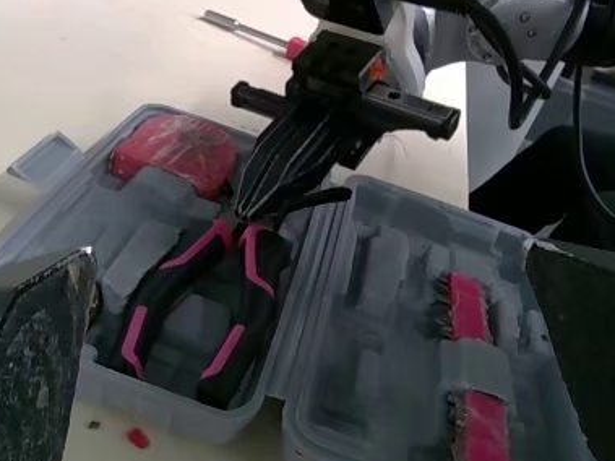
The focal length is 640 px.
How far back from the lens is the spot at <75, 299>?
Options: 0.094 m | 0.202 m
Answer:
0.094 m
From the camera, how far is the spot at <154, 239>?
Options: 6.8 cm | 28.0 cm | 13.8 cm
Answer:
28.0 cm
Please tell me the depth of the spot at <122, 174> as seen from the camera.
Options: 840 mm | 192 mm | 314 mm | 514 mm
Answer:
314 mm
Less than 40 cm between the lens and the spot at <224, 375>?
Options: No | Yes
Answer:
Yes
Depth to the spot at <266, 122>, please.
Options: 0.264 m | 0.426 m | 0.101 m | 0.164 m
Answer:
0.426 m
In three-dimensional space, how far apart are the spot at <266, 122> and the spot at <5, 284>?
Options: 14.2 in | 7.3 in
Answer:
14.2 in
